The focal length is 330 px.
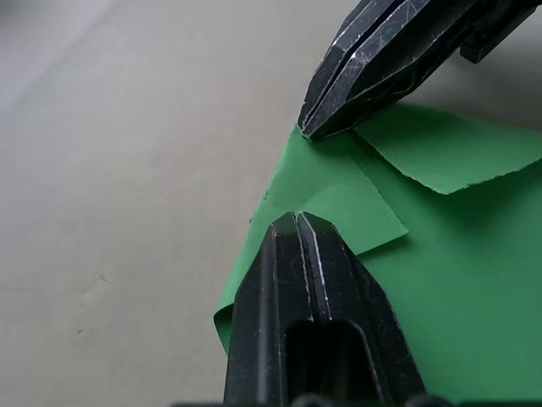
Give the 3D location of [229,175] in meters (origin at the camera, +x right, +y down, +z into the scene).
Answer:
(-0.015, -0.010, 0.120)

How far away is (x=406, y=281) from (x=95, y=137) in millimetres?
121

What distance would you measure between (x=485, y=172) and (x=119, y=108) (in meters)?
0.134

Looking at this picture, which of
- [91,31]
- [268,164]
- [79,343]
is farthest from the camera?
[91,31]

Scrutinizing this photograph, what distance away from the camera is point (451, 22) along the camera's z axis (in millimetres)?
92

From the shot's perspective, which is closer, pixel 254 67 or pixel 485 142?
pixel 485 142

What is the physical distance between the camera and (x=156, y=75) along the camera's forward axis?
0.144m

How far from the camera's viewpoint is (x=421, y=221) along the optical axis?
10.1 centimetres

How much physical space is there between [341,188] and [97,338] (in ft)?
0.279

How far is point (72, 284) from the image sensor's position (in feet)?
0.332

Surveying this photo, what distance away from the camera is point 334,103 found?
10.7 cm

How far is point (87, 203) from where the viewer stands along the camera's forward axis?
115mm

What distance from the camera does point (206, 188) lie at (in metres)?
0.118

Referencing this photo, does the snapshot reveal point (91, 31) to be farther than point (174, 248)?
Yes

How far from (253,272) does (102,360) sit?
56 mm

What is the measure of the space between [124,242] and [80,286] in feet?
0.059

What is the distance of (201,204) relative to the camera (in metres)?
0.114

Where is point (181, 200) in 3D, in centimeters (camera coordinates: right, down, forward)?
(-3.1, -0.1, 11.5)

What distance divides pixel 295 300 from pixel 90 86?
133 millimetres

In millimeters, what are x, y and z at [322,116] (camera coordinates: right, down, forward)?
(17, -29, 112)

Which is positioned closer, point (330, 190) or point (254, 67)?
point (330, 190)

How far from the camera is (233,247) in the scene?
0.348 ft

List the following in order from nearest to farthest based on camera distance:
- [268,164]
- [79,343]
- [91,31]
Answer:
[79,343], [268,164], [91,31]
